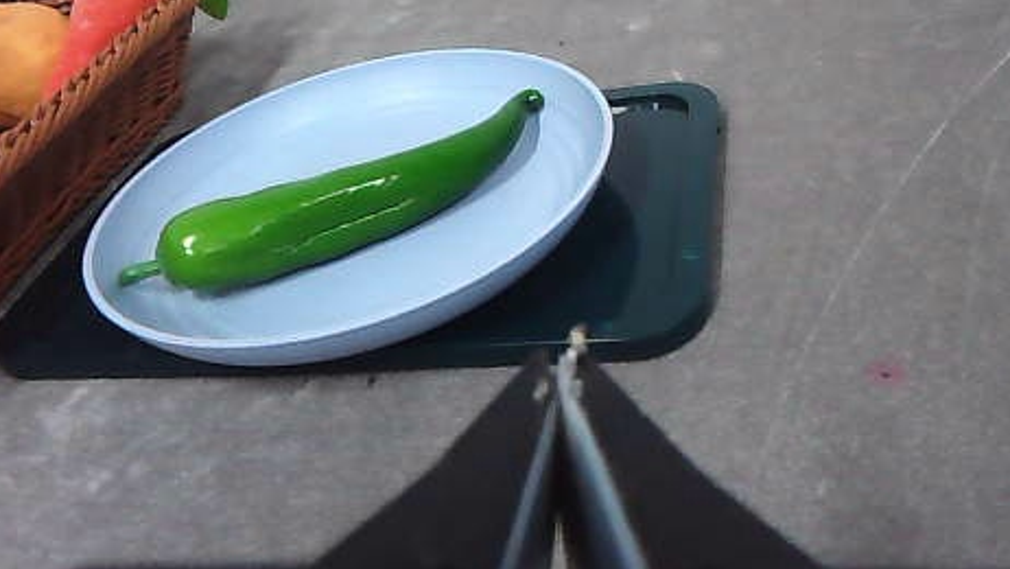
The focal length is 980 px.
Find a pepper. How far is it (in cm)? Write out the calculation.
Position in the image: (248, 239)
Opposite edges: (121, 282), (514, 145)
Span in the image = √((514 - 121)² + (282 - 145)²) = 416 px
True span ≈ 15.0 cm
Depth = focal length · true span / span in the image = 980 · 15.0 / 416 = 35.3 cm
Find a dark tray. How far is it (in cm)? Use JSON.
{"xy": [632, 272], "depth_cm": 33.2}
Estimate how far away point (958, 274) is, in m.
0.303
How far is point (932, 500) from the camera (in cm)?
24.1
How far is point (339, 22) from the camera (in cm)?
57.8
